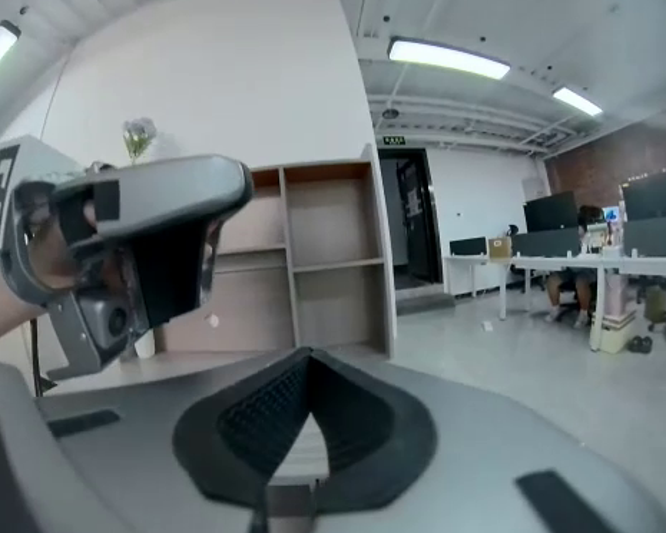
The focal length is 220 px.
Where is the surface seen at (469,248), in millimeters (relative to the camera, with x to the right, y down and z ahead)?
(1952, -229, 2846)

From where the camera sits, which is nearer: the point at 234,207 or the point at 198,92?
the point at 234,207

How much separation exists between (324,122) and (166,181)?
772 millimetres

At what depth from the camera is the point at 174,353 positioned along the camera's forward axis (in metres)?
0.633

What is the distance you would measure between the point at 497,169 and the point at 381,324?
15.079 feet

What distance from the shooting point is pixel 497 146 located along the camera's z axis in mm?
3276

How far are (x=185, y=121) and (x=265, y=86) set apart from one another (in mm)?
345

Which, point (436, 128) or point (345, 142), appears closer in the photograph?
point (345, 142)

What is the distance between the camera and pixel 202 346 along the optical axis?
0.663 meters

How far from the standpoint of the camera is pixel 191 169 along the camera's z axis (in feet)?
0.262

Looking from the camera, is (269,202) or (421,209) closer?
(269,202)

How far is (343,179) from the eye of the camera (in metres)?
0.663

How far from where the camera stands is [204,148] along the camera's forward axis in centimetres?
64.3

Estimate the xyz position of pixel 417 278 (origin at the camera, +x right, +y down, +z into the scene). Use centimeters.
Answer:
(158.3, 24.1, 395.3)

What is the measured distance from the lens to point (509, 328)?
200.3cm

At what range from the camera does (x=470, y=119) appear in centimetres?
264.8

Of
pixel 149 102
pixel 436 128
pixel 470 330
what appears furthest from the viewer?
pixel 436 128

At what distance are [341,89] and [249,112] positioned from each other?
36.1 centimetres

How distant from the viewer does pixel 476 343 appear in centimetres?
185.5

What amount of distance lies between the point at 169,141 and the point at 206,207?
2.970 feet

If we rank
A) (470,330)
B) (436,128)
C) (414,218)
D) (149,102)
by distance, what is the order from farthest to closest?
(414,218), (436,128), (470,330), (149,102)

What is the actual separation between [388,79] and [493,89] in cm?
147.2

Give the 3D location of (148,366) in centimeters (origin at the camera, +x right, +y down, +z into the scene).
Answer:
(-57.6, 33.0, 52.5)
